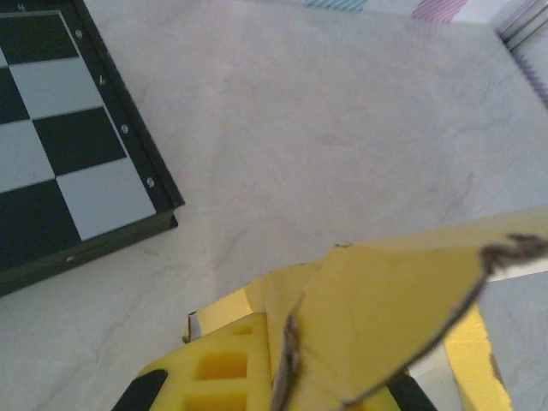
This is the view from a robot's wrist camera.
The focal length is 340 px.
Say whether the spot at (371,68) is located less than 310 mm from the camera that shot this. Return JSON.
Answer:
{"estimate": false}
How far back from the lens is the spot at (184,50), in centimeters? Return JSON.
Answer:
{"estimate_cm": 30.4}
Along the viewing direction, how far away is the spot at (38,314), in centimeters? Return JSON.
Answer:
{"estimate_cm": 18.9}
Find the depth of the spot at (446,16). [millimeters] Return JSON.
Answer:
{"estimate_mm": 497}
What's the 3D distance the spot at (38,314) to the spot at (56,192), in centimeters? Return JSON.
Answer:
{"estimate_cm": 7.2}
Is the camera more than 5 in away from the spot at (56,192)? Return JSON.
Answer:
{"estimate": true}
